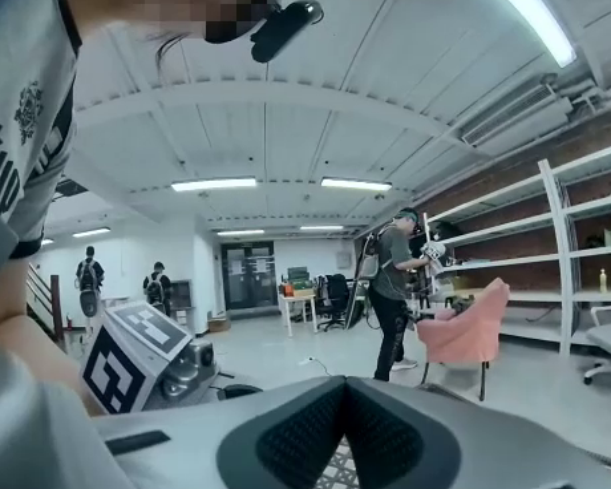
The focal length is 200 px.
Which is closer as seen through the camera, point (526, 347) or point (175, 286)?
point (526, 347)

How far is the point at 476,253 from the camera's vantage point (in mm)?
2281

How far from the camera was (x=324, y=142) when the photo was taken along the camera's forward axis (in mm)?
2484

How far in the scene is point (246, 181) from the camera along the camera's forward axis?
2.633 meters

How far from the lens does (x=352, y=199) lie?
4320 millimetres

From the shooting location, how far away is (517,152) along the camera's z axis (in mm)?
1596

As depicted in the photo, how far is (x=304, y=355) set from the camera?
2.405 metres

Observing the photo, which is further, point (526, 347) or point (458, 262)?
point (458, 262)

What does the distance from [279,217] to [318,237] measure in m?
1.161

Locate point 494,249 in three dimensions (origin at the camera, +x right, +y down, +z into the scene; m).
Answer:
(2.508, -0.030, 1.983)

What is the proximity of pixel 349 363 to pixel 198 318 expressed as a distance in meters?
3.451

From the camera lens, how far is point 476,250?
2.276 m

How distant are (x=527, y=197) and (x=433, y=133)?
4.602 feet

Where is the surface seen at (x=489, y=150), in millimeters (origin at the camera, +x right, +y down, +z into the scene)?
(2216, -1305, 1823)

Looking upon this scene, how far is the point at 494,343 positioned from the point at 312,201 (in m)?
3.966

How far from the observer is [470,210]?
2.146 meters

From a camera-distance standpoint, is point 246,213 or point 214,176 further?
point 246,213

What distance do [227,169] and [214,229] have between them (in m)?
2.759

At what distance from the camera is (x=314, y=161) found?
9.535 ft

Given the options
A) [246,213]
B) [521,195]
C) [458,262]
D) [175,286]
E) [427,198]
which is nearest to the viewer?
[521,195]

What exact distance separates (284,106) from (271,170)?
48.97 inches

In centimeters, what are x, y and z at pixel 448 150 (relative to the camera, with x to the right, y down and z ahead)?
(196.1, -143.8, 236.1)

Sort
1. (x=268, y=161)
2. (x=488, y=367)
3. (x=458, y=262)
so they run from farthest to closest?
(x=268, y=161)
(x=458, y=262)
(x=488, y=367)
